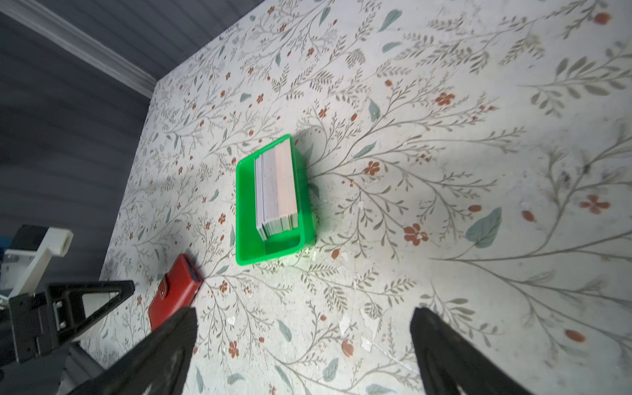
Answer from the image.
Which is further off, point (539, 269) or point (43, 255)? Use a full sentence. -> Of point (539, 269) and point (43, 255), the one farther from the camera is point (43, 255).
Camera distance of point (488, 217)? Use a full sentence. -> Point (488, 217) appears at a camera distance of 0.173 metres.
how far is it point (322, 185) to point (488, 217)
Use a full sentence. -> The distance of point (322, 185) from point (488, 217) is about 0.157 metres.
Find the depth of point (426, 103). Use a full sentence. -> The z-distance from the camera to point (426, 103) is 0.223 metres.
So how far away from us is point (322, 185) in this picture? Use a full sentence. -> In this image, the depth of point (322, 185) is roughly 0.266 metres.
Which is nearer in depth, point (521, 68) or point (280, 317)? Use a full sentence. -> The nearer to the camera, of point (521, 68) and point (280, 317), is point (521, 68).
